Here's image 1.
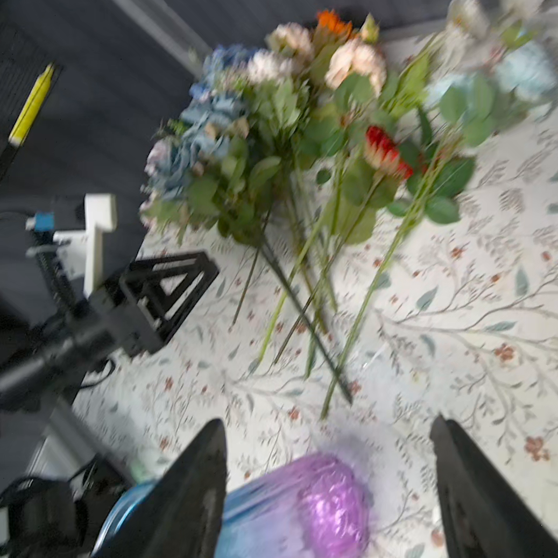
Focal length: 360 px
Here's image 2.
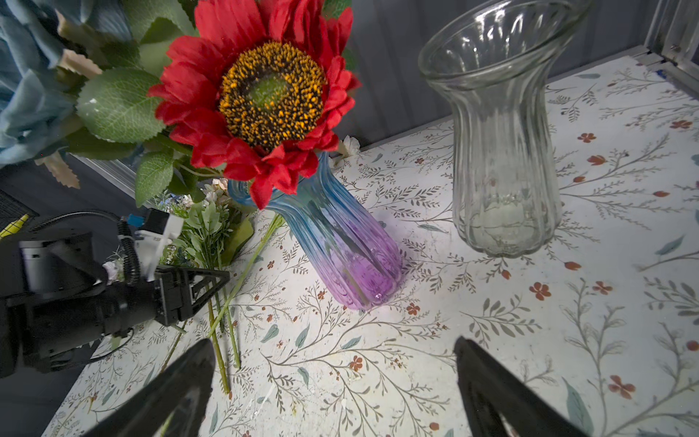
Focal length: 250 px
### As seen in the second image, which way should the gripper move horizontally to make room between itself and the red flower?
left

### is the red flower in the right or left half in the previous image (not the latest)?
right

